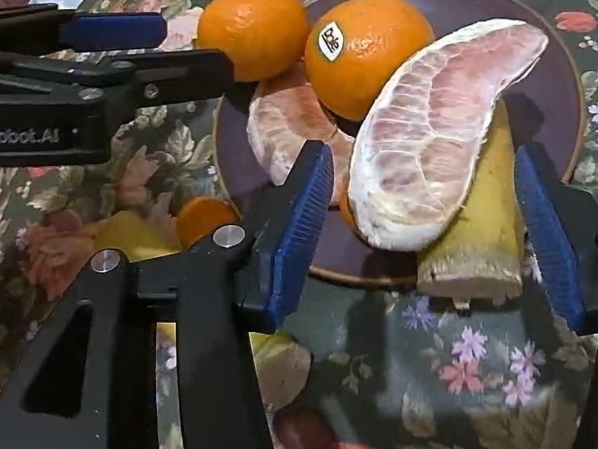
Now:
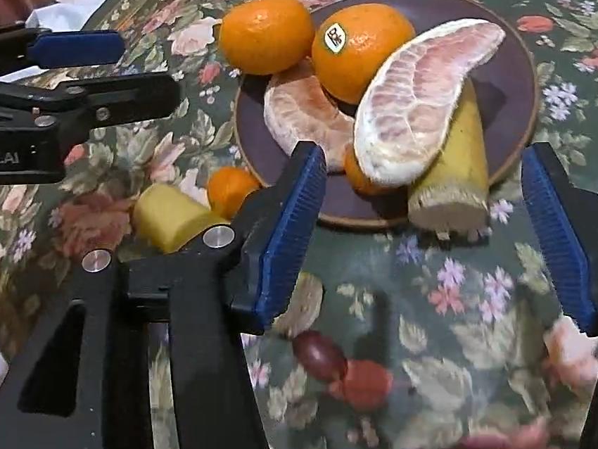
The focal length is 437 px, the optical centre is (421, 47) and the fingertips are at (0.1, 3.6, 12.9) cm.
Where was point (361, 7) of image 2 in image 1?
[368, 0]
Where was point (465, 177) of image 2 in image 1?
[494, 243]
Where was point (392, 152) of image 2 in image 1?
[398, 208]
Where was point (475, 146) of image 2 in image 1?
[506, 188]
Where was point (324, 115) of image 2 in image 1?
[319, 134]
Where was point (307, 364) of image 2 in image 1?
[290, 444]
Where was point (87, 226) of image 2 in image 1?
[54, 250]
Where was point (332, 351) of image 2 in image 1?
[320, 430]
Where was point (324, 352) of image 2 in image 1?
[310, 431]
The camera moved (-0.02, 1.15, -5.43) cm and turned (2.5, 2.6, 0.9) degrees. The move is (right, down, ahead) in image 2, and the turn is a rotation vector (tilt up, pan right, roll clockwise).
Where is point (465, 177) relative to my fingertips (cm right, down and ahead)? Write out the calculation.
Match in image 1: (494, 243)
Lens distortion: too large to triangulate
Depth: about 17.8 cm
Right of the camera: about 1.9 cm
Down from the camera: about 5.5 cm
From the fingertips = (right, down, depth) - fingertips = (1.9, 5.5, 17.8) - (0.1, 3.6, 12.9) = (1.8, 1.9, 4.9) cm
Between the fingers? no
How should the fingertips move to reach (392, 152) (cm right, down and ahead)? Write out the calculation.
Match in image 1: (398, 208)
Lens distortion: small
Corrected for the turn = (398, 208) rotated by (-2.5, -2.6, -0.9) degrees = (380, 231)
Shift in y = 231 - 152 = 79 px
Pixels from centre = 231 - 47 = 184 px
Depth = (focal length * move down - pixels from centre * move ahead) / shift = (437 * 1.15 - 184 * (-5.43)) / 79 = (502.55 - (-999.12)) / 79 = 1501.67 / 79 = 19.0 cm
Right of the camera = (x - centre x) * depth / focal length = (392 - 421) * 19.0 / 437 = -1.3 cm
Down from the camera = (y - centre y) * depth / focal length = (152 - 47) * 19.0 / 437 = 4.6 cm
From the fingertips = (right, down, depth) - fingertips = (-1.3, 4.6, 19.0) - (0.1, 3.6, 12.9) = (-1.4, 1.0, 6.1) cm
Between the fingers? no
